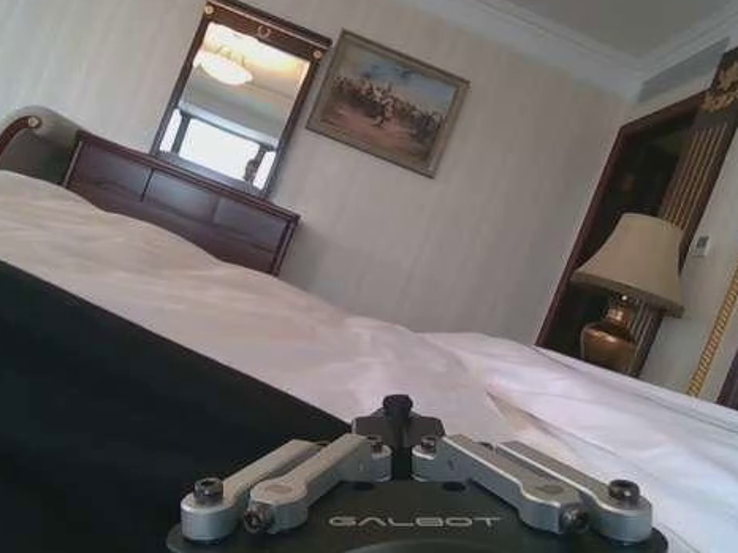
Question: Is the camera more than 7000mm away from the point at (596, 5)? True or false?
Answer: False

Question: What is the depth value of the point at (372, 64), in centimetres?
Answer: About 363.1cm from the camera.

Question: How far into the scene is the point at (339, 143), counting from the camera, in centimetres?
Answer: Looks like 363.6cm.

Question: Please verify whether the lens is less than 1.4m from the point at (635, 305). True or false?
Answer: False

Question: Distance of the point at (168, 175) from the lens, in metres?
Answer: Roughly 3.081m from the viewpoint.

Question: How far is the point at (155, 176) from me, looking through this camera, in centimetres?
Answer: 307.6cm from the camera.

